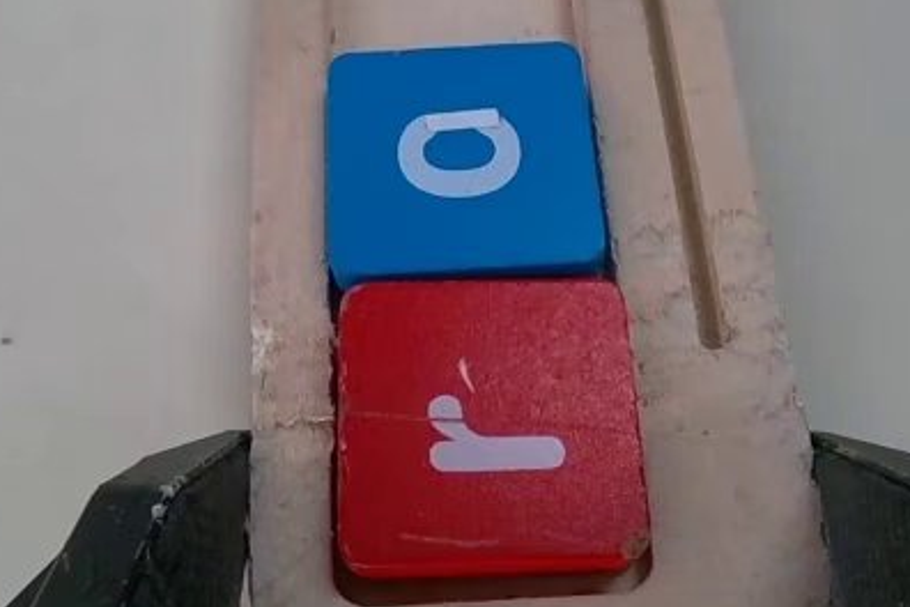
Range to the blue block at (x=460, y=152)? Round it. 0.11 m.
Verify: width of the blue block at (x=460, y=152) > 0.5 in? Yes.
